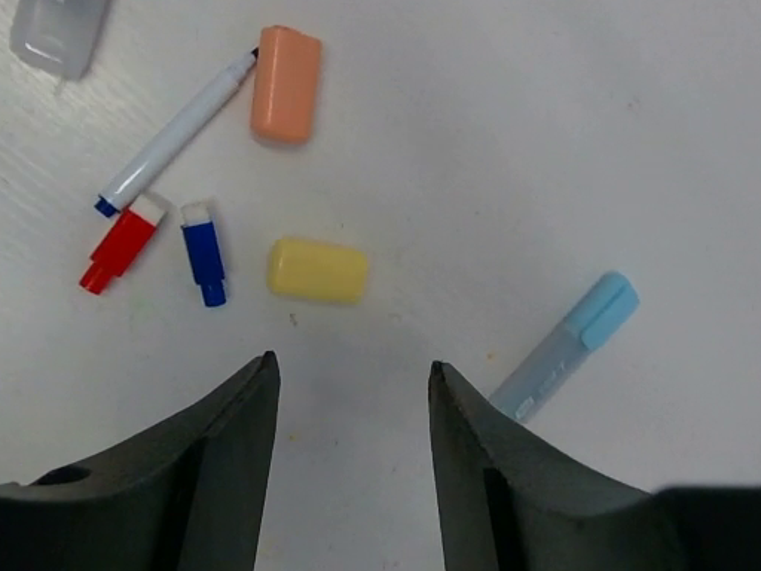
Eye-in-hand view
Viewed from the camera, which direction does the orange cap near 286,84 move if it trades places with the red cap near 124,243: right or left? Left.
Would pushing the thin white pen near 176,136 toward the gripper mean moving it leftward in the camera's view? No.
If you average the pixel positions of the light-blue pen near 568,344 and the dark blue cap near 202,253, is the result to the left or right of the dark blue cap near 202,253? Right.
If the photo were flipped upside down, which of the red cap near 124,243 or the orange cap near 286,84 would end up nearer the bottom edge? The orange cap.
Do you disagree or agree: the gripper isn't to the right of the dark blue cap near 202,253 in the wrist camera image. Disagree.
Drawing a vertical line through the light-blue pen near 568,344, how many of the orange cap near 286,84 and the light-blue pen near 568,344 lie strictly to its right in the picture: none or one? None.
